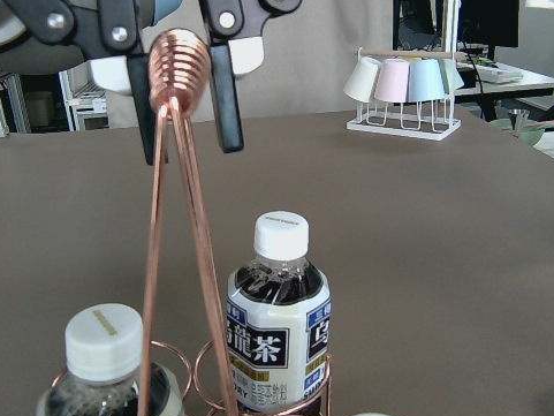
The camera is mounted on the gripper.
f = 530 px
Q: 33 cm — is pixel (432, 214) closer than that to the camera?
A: no
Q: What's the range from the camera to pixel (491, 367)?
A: approx. 49.8 cm
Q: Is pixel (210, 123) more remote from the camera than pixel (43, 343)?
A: yes
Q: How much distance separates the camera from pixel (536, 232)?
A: approx. 73.2 cm
